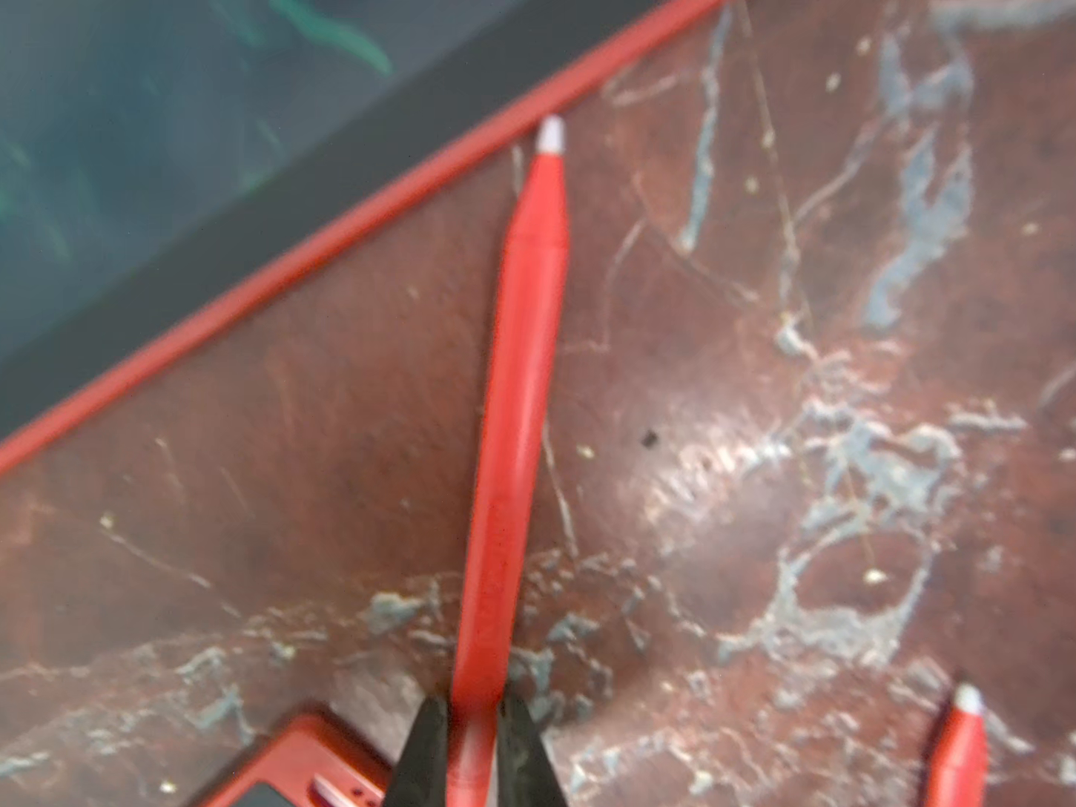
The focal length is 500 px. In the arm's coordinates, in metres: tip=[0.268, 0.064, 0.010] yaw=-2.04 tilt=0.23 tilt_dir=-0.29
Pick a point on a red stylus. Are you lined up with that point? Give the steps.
Red stylus: pixel (538, 239)
Spot straight below the gripper: (472, 723)
Offset right in the image ≈ 0.008 m
Offset up in the image ≈ 0.081 m
Image right, in the arm's axes = (cos(yaw), sin(yaw)) = (cos(-2.04), sin(-2.04)) = (-0.452, -0.892)
Image up, in the arm's axes = (-sin(yaw), cos(yaw)) = (0.892, -0.452)
Move = offset right · image right + offset up · image up = 0.008 · (-0.452, -0.892) + 0.081 · (0.892, -0.452) = (0.069, -0.044) m
New position = tip + move = (0.268, 0.064) + (0.069, -0.044) = (0.337, 0.020) m
Length of the move = √(0.069² + (-0.044)²) = 0.082 m
Lined up (within 0.02 m)? 0.082 ≥ 0.02, so no
